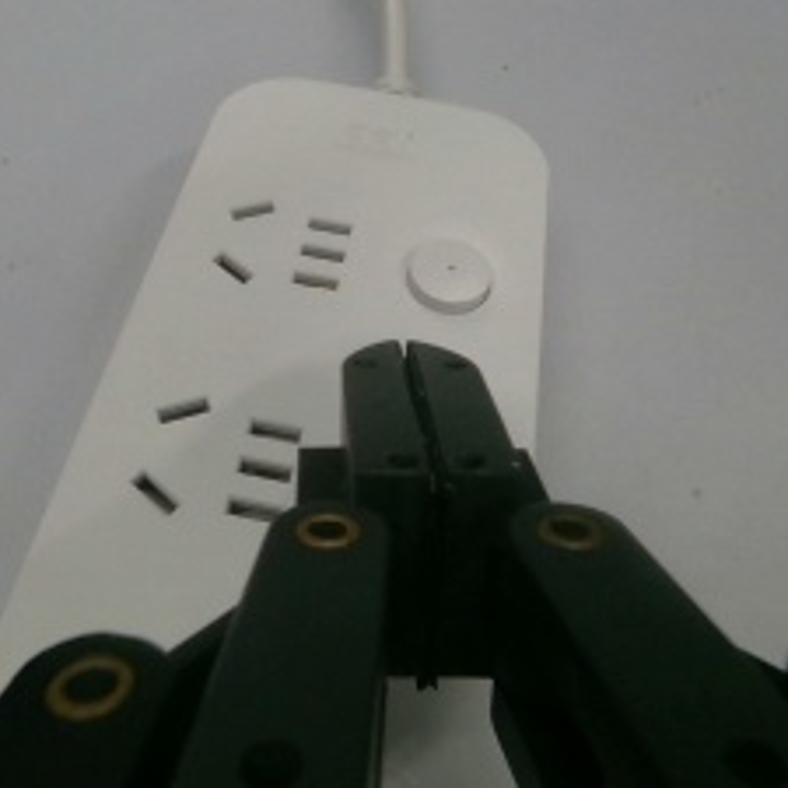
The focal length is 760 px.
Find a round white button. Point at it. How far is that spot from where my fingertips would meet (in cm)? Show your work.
Where the fingertips would meet: at (390, 418), depth ≈ 11.4 cm
Round white button: at (453, 278), depth ≈ 12.6 cm
Ahead = object depth - fingertip depth = 12.6 - 11.4 = 1.2 cm
Right of the fingertips ≈ 1.1 cm
Down from the fingertips ≈ -2.2 cm
Straight-line distance = √(ahead² + right² + down²) = √(1.2² + 1.1² + (-2.2)²) = 2.7 cm
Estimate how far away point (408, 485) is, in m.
0.077
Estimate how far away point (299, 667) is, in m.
0.055
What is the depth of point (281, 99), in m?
0.147
